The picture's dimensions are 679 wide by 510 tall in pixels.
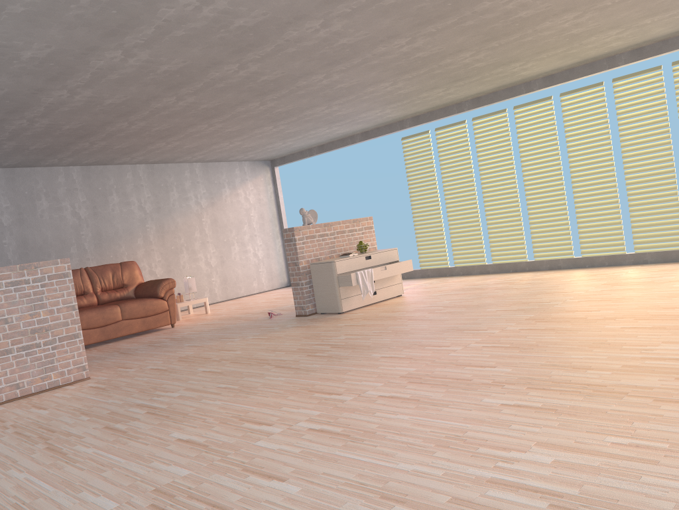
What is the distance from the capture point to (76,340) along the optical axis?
5005mm

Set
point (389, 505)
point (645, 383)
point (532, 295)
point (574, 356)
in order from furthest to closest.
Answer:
1. point (532, 295)
2. point (574, 356)
3. point (645, 383)
4. point (389, 505)

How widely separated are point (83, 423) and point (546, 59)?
5.82m

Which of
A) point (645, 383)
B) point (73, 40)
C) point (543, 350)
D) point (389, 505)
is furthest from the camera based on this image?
point (73, 40)

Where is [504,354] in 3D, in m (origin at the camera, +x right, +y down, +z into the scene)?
(1.05, 0.63, 3.76)

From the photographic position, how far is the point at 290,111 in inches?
285

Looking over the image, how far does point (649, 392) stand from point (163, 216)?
834 centimetres

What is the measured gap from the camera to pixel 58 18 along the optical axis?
358 centimetres

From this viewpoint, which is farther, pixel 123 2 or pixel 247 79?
pixel 247 79

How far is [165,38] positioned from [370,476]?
3.36 meters

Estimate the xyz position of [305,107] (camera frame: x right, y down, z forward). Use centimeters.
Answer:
(-41, -178, 711)

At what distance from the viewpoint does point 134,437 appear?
10.4 ft

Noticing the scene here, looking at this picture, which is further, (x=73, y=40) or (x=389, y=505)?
(x=73, y=40)

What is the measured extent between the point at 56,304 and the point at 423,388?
3.29 metres

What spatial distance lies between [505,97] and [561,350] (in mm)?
5103

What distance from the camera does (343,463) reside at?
7.88ft

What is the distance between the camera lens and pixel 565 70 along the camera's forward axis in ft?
23.9

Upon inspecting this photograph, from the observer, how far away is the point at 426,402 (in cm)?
303

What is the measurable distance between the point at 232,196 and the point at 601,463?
9284 millimetres

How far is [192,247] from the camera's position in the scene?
10035 millimetres

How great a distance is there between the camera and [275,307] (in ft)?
27.4

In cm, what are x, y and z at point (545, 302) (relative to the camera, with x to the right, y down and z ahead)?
(189, 44, 541)
